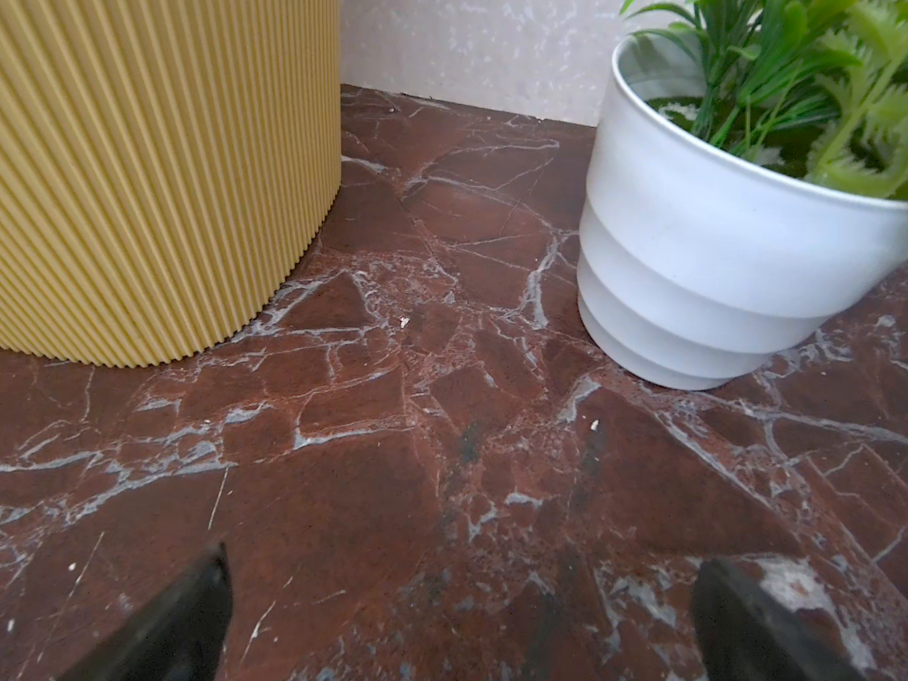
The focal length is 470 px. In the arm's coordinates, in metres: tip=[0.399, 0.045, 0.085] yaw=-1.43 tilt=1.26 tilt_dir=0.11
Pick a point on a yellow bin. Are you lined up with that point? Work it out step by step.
Yellow bin: pixel (70, 55)
Going straight down, the gripper lands at: (427, 665)
Error right in the image ~ -0.102 m
Error up in the image ~ 0.097 m
Image right, in the arm's axes = (cos(yaw), sin(yaw)) = (cos(-1.43), sin(-1.43)) = (0.140, -0.990)
Image up, in the arm's axes = (-sin(yaw), cos(yaw)) = (0.990, 0.140)
Move = error right * image right + error up * image up = -0.102 * (0.140, -0.990) + 0.097 * (0.990, 0.140) = (0.082, 0.115) m
New position = tip + move = (0.399, 0.045) + (0.082, 0.115) = (0.481, 0.160) m
Length of the move = sqrt(0.082**2 + 0.115**2) = 0.141 m
Lined up (within 0.02 m)? 0.141 >= 0.02, so no
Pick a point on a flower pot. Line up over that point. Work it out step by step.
Flower pot: pixel (725, 252)
Going straight down, the gripper lands at: (427, 665)
Error right in the image ~ 0.090 m
Error up in the image ~ 0.092 m
Image right, in the arm's axes = (cos(yaw), sin(yaw)) = (cos(-1.43), sin(-1.43)) = (0.140, -0.990)
Image up, in the arm's axes = (-sin(yaw), cos(yaw)) = (0.990, 0.140)
Move = error right * image right + error up * image up = 0.090 * (0.140, -0.990) + 0.092 * (0.990, 0.140) = (0.104, -0.076) m
New position = tip + move = (0.399, 0.045) + (0.104, -0.076) = (0.503, -0.031) m
Length of the move = sqrt(0.104**2 + (-0.076)**2) = 0.129 m
Lined up to begin with (within 0.02 m)? 0.129 >= 0.02, so no
